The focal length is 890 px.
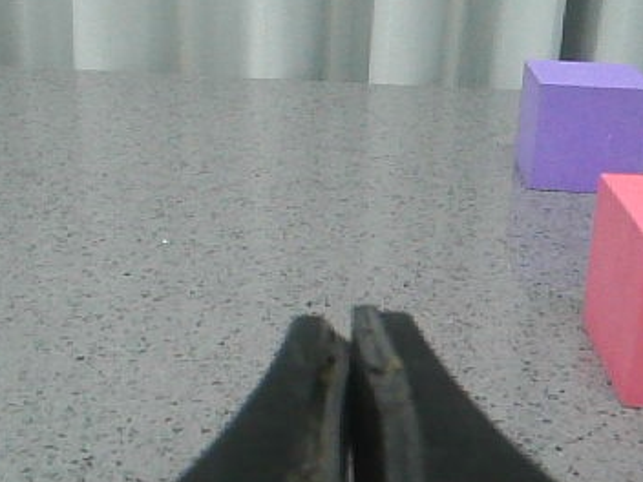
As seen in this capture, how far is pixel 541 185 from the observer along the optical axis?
1.586 feet

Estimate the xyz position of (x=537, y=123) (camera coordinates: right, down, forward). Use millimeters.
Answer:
(115, -62, 470)

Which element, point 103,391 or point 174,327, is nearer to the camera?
point 103,391

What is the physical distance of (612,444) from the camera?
0.280 metres

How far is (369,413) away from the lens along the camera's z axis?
0.103 metres

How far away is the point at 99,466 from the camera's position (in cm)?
26.5

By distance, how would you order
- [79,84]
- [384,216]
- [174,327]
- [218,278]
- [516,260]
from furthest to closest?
1. [79,84]
2. [384,216]
3. [516,260]
4. [218,278]
5. [174,327]

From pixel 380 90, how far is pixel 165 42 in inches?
7.34

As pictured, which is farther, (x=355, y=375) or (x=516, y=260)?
(x=516, y=260)

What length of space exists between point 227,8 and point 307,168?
25.9 cm

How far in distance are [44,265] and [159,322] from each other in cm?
7.1

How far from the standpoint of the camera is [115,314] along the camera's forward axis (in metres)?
0.344

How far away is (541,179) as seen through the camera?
1.583 feet

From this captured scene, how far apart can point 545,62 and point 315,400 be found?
0.448 m

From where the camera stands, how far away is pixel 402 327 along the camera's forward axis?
4.55 inches

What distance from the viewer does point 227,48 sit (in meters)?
0.720

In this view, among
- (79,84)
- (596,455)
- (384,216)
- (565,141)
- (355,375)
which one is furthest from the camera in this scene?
(79,84)

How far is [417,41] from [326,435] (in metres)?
0.632

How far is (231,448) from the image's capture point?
0.087 m

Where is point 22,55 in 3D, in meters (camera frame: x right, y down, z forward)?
(-0.248, -0.154, 0.744)

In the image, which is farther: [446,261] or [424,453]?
[446,261]

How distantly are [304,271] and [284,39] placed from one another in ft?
1.176

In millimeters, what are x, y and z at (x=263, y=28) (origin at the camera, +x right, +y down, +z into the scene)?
(-45, -165, 687)
